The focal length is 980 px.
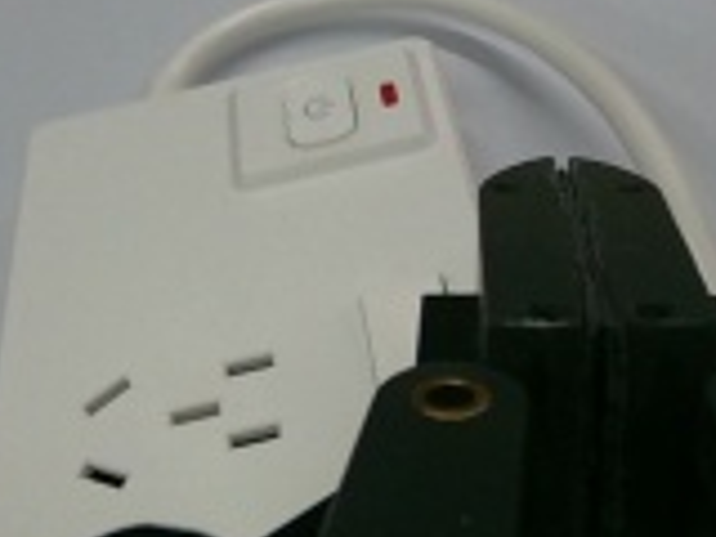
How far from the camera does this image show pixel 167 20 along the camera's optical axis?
261mm

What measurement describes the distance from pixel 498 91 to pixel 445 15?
3.0 cm

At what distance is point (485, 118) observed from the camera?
216 mm

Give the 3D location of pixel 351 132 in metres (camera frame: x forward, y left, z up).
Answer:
(0.183, 0.001, 0.026)

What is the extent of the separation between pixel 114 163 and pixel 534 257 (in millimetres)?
130

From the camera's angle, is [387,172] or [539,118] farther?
[539,118]

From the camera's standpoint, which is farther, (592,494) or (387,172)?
(387,172)

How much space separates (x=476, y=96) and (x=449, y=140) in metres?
0.045

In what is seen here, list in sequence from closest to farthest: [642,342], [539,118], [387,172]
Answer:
1. [642,342]
2. [387,172]
3. [539,118]

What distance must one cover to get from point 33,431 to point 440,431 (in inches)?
4.42

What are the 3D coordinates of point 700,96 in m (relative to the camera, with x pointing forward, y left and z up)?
(0.205, -0.076, 0.038)

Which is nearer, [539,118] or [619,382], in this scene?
[619,382]

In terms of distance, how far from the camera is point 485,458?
0.210ft

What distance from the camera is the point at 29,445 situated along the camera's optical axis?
16.2cm

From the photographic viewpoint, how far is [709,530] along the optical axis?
0.233 ft

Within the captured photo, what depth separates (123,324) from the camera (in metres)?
0.171

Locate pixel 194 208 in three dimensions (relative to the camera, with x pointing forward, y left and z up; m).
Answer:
(0.184, 0.029, 0.011)

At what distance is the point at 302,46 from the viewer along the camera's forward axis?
240 mm

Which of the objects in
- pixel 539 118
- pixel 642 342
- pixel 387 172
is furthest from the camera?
pixel 539 118

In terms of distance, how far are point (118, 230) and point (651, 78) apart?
11.8 cm

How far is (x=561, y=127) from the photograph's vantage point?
0.210 metres

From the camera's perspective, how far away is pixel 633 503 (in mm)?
76
